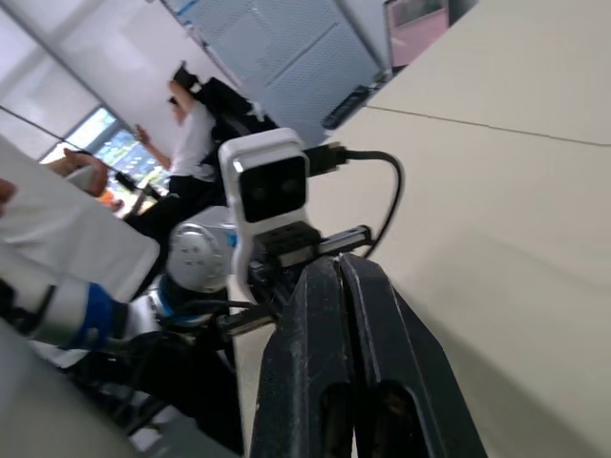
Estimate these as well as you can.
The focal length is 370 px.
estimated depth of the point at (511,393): 21.9cm
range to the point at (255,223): 22.5cm
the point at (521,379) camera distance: 22.1cm
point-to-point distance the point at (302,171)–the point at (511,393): 18.1cm
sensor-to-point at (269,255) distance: 21.4cm
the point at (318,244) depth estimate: 22.2cm
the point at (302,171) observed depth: 21.3cm
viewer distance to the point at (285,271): 21.2cm
